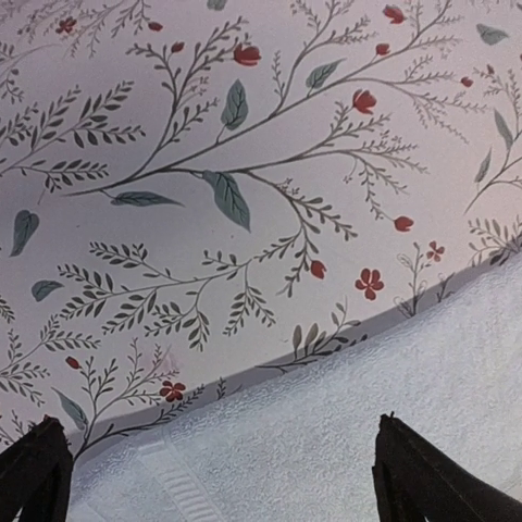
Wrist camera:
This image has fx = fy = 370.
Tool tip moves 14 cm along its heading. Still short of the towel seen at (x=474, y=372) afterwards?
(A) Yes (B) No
B
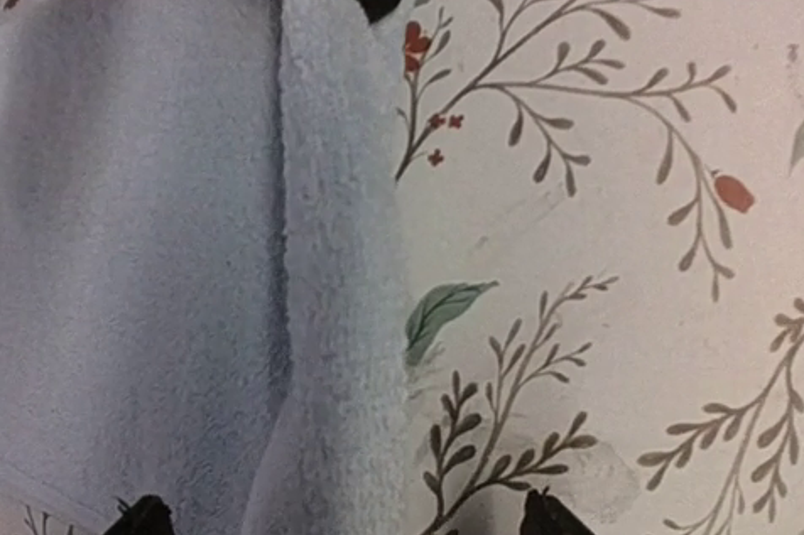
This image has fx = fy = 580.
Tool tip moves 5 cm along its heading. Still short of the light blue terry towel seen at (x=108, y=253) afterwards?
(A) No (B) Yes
B
